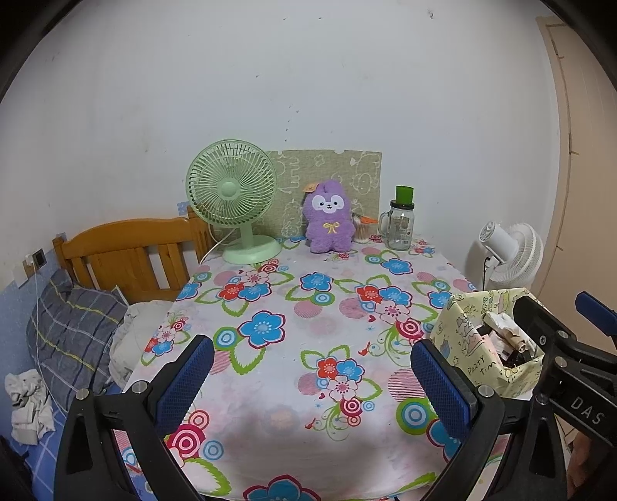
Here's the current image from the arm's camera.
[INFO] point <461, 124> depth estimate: 62 cm
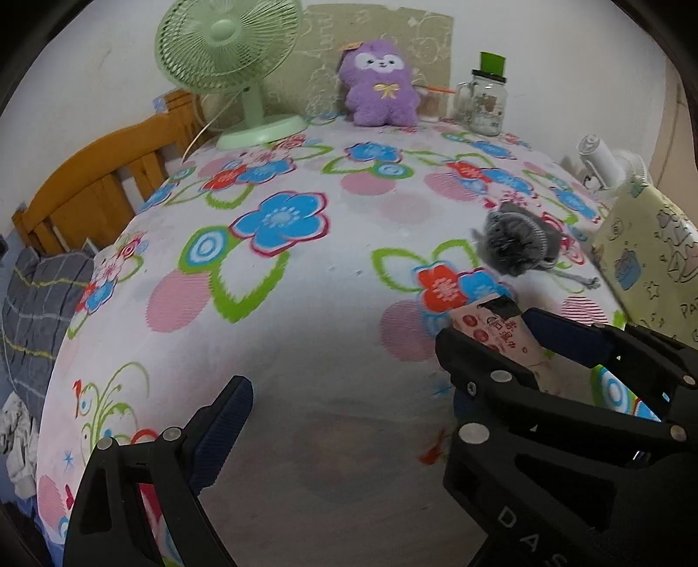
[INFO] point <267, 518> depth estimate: 8 cm
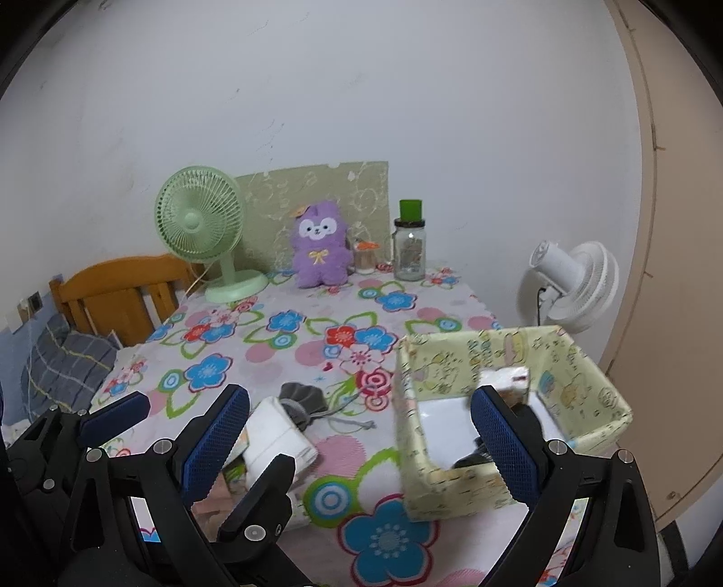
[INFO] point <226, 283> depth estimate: 66 cm
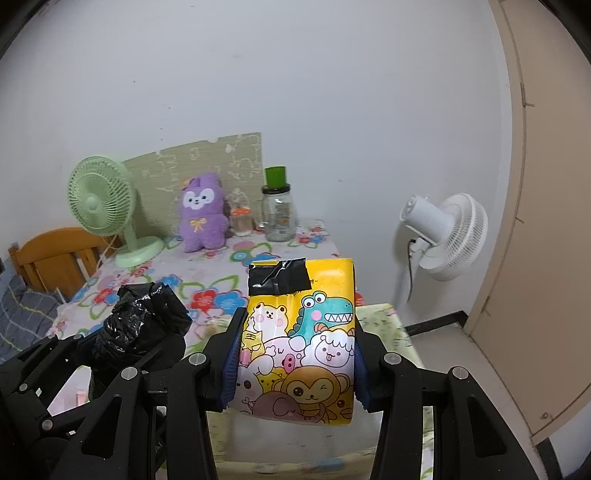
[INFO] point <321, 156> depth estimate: 68 cm
